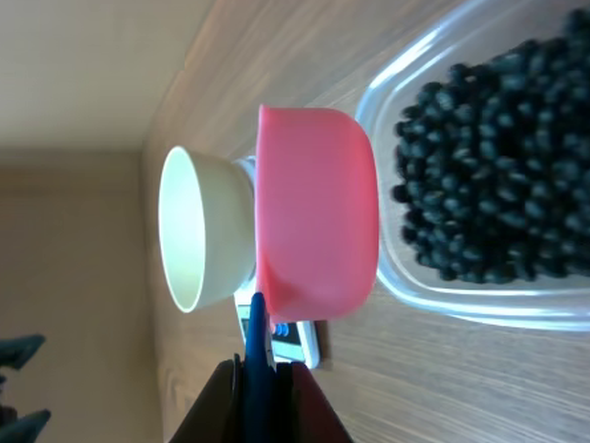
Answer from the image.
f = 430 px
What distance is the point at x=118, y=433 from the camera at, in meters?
1.041
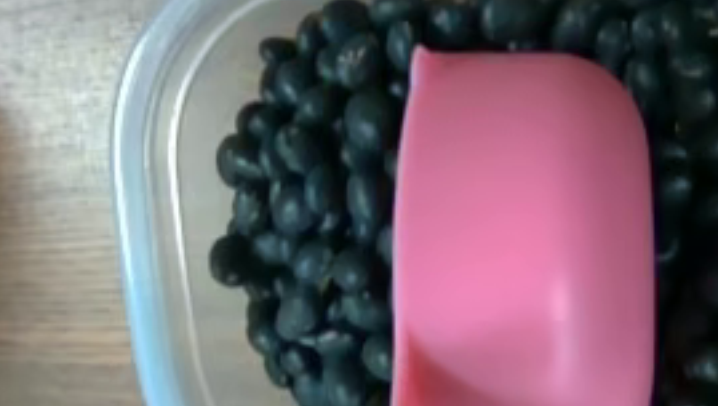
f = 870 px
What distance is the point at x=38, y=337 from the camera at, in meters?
0.277
